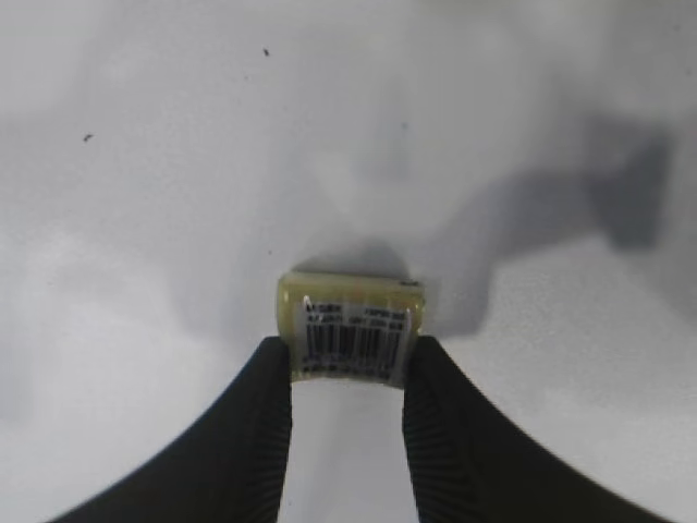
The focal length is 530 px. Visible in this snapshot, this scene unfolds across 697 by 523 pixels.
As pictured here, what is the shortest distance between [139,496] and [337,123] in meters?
0.078

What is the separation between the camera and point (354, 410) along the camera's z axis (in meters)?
0.134

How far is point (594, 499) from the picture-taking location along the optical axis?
0.062m

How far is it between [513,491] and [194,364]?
89 millimetres

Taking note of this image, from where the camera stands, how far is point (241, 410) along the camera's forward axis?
86 mm

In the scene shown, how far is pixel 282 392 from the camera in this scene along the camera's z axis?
9.9 cm

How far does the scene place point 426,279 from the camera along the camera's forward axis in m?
0.124

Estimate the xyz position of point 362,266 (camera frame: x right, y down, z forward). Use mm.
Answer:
(3, 6, 123)

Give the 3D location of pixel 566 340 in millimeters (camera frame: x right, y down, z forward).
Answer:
(51, 23, 127)

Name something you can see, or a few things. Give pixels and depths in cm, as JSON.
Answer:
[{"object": "yellowish eraser", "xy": [349, 327], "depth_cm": 11.2}]

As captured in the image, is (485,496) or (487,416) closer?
(485,496)

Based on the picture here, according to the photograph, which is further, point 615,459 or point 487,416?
point 615,459

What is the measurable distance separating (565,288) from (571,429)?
0.124 ft

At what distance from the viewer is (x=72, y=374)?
133 mm

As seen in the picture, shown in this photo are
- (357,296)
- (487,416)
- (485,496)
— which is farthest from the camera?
(357,296)

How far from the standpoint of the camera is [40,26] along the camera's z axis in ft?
0.367

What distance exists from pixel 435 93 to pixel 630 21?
40 mm

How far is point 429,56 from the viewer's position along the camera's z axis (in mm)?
110
